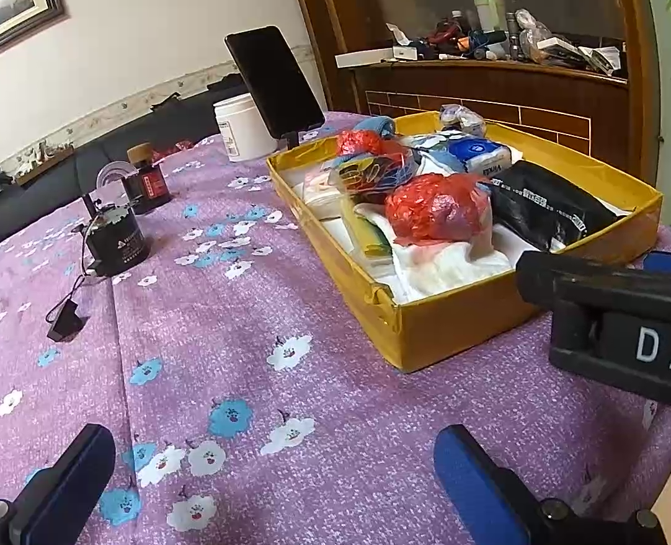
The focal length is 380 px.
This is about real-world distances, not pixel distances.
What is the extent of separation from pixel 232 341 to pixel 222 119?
472 mm

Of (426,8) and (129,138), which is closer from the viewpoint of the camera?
(426,8)

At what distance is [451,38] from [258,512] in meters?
1.318

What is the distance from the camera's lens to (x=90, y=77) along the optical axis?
1.383m

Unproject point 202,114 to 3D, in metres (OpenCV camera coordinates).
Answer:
(-0.578, -0.741, 1.569)

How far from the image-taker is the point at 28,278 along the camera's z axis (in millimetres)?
392

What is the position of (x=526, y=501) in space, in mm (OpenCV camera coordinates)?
(44, 48, 65)

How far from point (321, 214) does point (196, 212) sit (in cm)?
17.2

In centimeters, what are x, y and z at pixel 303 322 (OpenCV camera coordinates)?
(-1.8, 2.9, 21.9)

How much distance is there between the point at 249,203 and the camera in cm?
39.9

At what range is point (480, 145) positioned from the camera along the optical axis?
288 millimetres

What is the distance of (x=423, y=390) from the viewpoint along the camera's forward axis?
0.160 meters

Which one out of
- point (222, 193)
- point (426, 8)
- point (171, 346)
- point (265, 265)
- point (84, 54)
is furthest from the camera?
point (84, 54)

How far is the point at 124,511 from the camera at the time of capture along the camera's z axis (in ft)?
0.392

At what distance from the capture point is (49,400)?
190mm

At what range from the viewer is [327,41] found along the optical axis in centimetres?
161.7

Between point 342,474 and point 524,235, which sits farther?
point 524,235

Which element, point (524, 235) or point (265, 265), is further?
point (265, 265)

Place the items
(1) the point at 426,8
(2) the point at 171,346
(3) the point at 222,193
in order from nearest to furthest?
(2) the point at 171,346 < (3) the point at 222,193 < (1) the point at 426,8

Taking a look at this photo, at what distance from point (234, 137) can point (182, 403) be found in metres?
0.497

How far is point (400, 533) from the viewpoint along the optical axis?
106 millimetres

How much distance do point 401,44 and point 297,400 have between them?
134.9cm

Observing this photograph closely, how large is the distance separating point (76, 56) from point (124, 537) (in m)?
2.014
